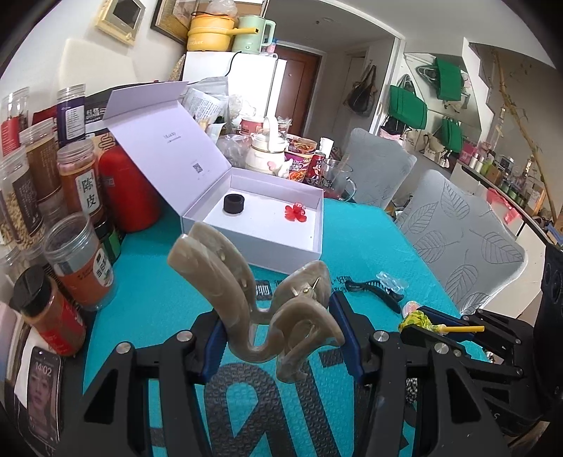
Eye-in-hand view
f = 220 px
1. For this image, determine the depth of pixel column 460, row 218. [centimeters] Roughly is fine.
About 47 cm.
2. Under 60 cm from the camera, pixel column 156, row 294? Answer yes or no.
Yes
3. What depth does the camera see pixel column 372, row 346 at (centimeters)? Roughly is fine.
It's roughly 7 cm from the lens.
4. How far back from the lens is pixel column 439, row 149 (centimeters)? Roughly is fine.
Maybe 179 cm.
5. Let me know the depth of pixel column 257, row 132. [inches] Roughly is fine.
Roughly 18 in from the viewpoint.
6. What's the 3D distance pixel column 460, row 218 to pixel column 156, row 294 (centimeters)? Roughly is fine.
Just about 74 cm.
